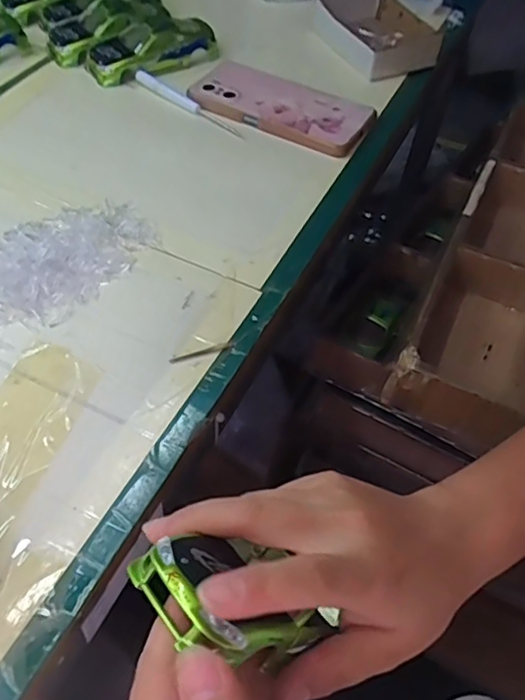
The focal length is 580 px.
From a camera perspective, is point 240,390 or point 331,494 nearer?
point 331,494

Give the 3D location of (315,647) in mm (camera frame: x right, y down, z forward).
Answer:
(20, 112, 215)

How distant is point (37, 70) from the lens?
21.88 inches

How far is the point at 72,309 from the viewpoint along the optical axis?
1.240ft

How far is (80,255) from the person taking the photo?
402 millimetres

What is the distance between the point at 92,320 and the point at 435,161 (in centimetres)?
97.3

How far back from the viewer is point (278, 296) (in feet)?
1.316

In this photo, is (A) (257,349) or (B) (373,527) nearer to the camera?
(B) (373,527)

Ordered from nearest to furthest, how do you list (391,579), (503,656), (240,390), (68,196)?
1. (391,579)
2. (68,196)
3. (503,656)
4. (240,390)

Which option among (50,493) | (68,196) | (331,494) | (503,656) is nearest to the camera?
(331,494)

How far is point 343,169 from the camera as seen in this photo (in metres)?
0.498

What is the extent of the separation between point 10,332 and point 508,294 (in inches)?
15.97

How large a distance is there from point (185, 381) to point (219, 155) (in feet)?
0.755

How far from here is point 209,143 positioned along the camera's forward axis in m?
0.505

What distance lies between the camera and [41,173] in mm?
465

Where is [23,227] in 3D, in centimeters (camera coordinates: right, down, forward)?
(-17.3, -8.8, 42.2)

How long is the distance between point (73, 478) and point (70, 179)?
0.259m

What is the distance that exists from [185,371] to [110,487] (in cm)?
8.5

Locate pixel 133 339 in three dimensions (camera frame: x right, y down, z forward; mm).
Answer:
(-82, -7, 371)

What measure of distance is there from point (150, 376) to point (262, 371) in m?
0.565

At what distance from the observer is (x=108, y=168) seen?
46.8 centimetres

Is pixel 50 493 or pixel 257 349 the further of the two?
pixel 257 349

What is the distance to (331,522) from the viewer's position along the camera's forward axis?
224 millimetres
